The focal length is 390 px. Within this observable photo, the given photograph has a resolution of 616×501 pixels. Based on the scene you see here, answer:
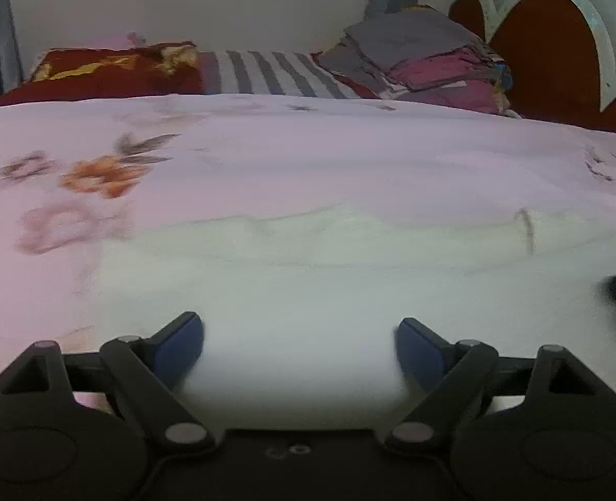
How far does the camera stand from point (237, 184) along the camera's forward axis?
236 millimetres

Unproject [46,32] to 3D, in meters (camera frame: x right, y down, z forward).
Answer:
(-1.137, -0.930, 1.185)

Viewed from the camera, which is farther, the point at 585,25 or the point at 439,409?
the point at 585,25

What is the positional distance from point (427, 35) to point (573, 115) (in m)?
0.622

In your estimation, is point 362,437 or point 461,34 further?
point 461,34

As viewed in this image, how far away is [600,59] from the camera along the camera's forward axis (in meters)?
0.902

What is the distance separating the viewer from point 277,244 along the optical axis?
0.659 ft

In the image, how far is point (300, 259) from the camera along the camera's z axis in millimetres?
197

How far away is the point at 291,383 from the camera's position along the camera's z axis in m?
0.146

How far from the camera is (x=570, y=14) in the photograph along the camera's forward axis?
0.949m

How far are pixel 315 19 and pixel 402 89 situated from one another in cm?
68.5

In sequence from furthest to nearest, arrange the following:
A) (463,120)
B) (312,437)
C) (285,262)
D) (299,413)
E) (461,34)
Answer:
(461,34) → (463,120) → (285,262) → (299,413) → (312,437)

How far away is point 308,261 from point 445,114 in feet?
1.041

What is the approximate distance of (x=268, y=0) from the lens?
4.714 ft

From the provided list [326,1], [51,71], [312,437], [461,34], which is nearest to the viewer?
[312,437]

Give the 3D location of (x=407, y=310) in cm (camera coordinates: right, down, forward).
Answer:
(4.8, 2.9, 18.2)

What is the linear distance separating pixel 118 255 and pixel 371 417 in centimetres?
13.9

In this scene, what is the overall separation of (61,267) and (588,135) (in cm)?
70.8

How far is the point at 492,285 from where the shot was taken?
20.2cm

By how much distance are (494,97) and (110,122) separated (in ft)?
4.428

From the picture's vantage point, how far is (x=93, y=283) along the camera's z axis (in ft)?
0.530

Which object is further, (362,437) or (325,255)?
(325,255)

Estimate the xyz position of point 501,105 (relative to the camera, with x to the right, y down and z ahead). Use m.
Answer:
(0.730, -0.534, 1.246)
